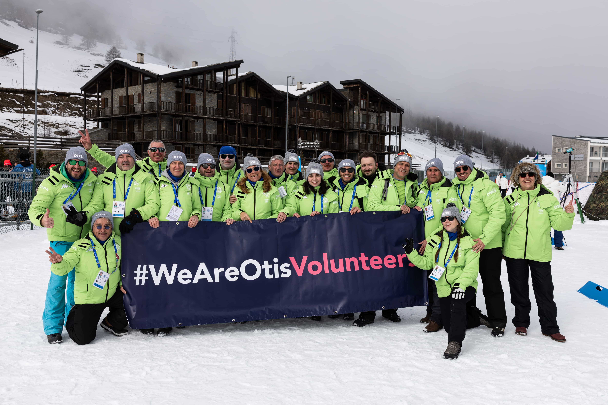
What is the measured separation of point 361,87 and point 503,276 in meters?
44.3

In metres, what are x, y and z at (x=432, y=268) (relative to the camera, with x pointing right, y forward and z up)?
(1.38, 4.97, -0.71)

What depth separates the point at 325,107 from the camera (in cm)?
4838

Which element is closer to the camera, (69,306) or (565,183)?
(69,306)

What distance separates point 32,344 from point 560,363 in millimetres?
4785

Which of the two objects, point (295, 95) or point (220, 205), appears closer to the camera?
point (220, 205)

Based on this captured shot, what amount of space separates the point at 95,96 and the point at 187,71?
2356cm

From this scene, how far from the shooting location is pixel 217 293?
487 centimetres

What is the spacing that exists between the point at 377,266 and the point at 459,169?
138 cm

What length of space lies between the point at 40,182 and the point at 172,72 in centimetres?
2492

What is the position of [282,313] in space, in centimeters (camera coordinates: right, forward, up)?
(-23, 494, -119)

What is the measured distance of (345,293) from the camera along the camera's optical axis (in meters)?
5.06

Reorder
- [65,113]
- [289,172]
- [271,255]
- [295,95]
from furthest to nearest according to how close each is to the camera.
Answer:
[65,113]
[295,95]
[289,172]
[271,255]

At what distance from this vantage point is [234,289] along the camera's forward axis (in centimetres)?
490

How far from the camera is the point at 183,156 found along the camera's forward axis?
16.8ft

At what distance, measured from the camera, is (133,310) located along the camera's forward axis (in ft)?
15.5

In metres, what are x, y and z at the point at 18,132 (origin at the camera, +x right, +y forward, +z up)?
(-30.86, 50.00, 7.55)

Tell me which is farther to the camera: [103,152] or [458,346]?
[103,152]

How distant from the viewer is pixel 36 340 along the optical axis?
445cm

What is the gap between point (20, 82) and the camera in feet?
237

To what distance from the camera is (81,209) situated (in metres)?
4.79

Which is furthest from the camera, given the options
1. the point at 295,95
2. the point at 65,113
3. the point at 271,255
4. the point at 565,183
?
the point at 65,113

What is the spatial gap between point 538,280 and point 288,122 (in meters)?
40.9
